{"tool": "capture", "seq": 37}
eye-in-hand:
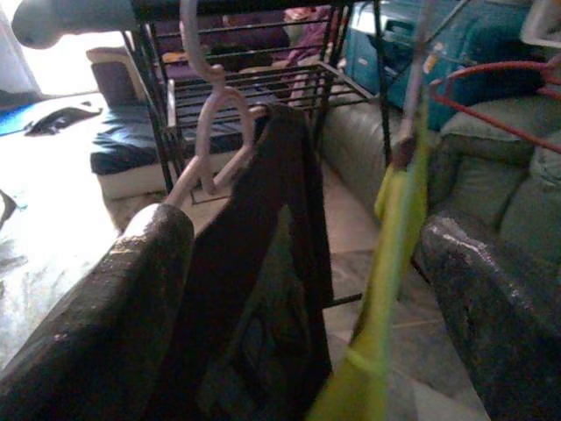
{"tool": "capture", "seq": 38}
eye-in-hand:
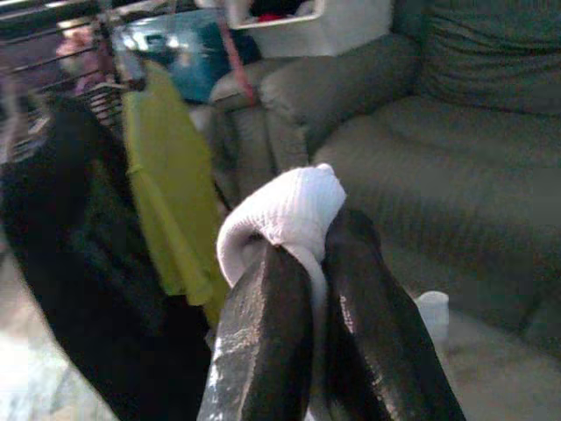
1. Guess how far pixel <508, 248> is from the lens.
The estimated depth of pixel <508, 248> from the camera is 24.9in.
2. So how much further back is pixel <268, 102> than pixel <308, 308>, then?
Relative to pixel <308, 308>, pixel <268, 102> is further back by 32.9in.
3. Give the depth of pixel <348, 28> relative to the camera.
Pixel <348, 28> lies at roughly 37.3in from the camera.
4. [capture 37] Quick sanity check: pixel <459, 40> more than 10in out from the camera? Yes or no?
Yes.
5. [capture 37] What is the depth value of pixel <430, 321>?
From the look of it, pixel <430, 321> is 37.2in from the camera.
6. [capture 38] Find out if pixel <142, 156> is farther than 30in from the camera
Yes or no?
No.
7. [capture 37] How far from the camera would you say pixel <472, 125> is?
Pixel <472, 125> sits 28.4in from the camera.
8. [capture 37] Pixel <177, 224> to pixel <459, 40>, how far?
The distance from pixel <177, 224> to pixel <459, 40> is 33.9in.
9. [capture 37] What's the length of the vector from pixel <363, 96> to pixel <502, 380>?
The 3D distance between pixel <363, 96> and pixel <502, 380> comes to 34.2in.
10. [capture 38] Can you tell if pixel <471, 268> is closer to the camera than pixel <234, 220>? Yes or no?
No.
